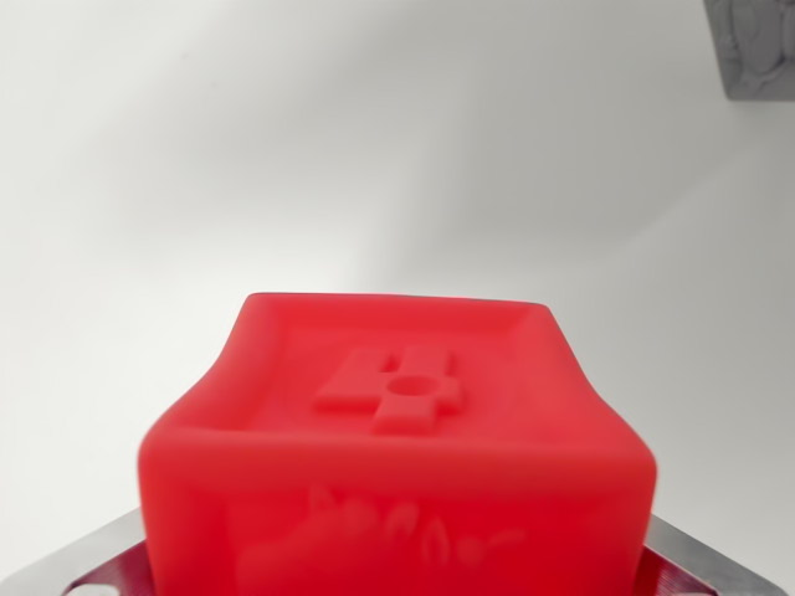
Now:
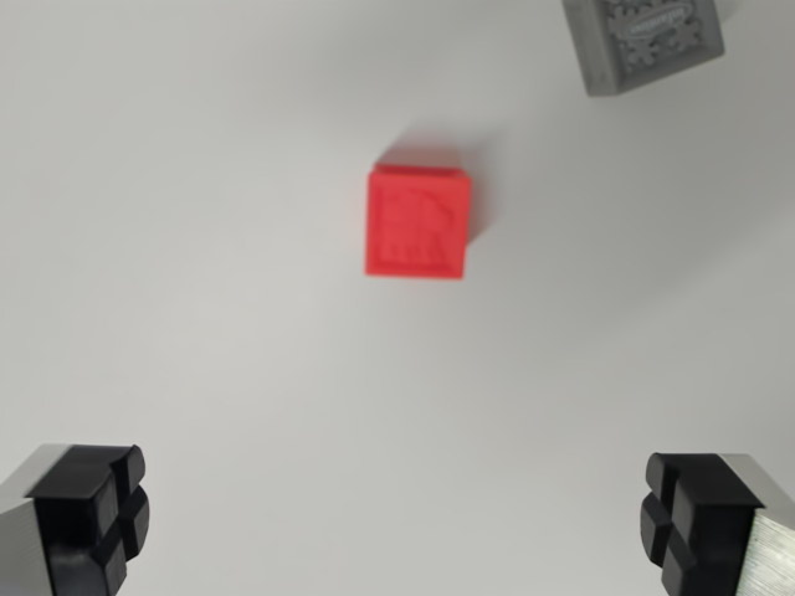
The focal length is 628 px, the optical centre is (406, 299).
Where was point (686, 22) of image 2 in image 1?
out of view
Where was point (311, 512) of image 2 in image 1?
out of view
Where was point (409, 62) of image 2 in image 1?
[384, 33]
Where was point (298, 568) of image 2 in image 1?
out of view
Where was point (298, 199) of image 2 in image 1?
[181, 287]
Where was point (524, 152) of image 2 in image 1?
[602, 203]
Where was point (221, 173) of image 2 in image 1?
[34, 241]
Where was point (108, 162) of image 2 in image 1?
out of view
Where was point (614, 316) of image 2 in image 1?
[749, 485]
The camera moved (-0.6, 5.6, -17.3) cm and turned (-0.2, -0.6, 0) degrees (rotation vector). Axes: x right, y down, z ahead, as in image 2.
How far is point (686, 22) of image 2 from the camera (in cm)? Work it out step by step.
Same point in image 1: out of view, so can't triangulate
Depth by eye ≈ 30.3 cm
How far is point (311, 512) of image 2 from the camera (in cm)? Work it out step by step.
Same point in image 1: out of view, so can't triangulate
Depth by eye ≈ 44.6 cm
